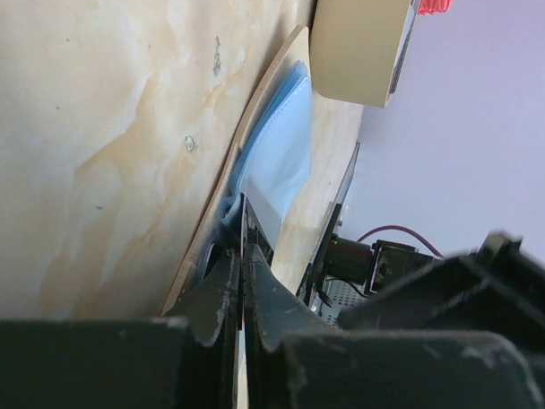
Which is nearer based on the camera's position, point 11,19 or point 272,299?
point 11,19

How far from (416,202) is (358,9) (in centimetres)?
73.4

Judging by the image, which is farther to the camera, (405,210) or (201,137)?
(405,210)

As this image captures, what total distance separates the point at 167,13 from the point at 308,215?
1.032 ft

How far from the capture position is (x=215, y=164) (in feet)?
0.411

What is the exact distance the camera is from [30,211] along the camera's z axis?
0.059 meters

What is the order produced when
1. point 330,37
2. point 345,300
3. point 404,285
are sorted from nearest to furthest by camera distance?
point 330,37 → point 404,285 → point 345,300

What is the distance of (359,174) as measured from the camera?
86.5cm

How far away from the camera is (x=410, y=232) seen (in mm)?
896

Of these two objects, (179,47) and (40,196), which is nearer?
(40,196)

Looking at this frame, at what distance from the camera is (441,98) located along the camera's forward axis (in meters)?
0.729

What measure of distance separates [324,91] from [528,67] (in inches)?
24.42

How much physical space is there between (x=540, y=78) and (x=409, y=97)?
20.0cm

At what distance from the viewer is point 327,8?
18.4 centimetres

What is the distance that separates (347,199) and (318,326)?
2.745ft

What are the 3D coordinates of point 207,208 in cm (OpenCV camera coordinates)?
(-2.2, 0.1, 12.8)

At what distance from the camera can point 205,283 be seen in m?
0.100

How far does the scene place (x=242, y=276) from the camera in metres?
0.110

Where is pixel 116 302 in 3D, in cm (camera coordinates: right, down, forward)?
(-3.7, 2.3, 8.9)

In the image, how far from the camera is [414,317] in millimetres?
201

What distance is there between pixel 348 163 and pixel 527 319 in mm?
495

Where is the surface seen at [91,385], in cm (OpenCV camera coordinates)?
(-1.4, 1.4, 2.9)

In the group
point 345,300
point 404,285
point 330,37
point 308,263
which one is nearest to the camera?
point 330,37
